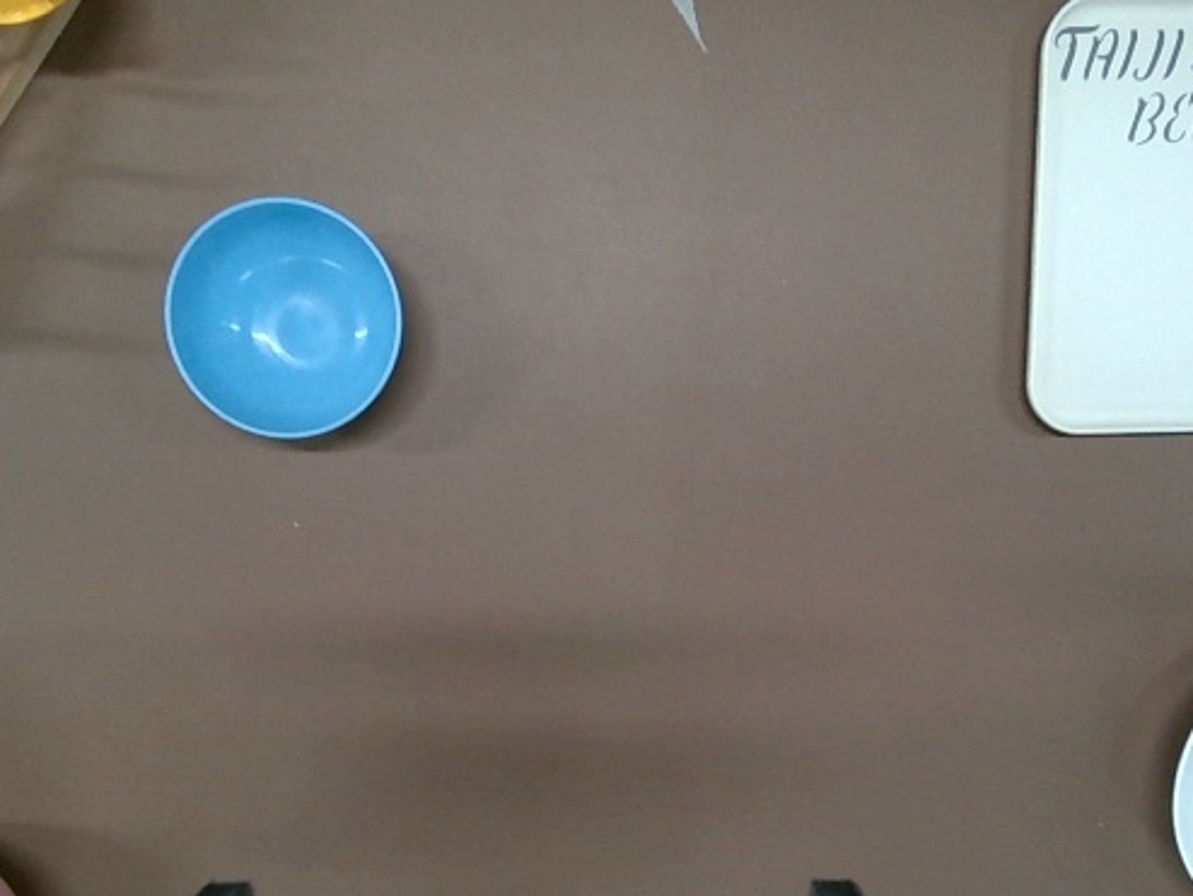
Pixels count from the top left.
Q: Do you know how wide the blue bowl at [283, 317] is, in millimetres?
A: 133 millimetres
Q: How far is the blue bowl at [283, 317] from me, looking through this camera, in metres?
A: 0.565 metres
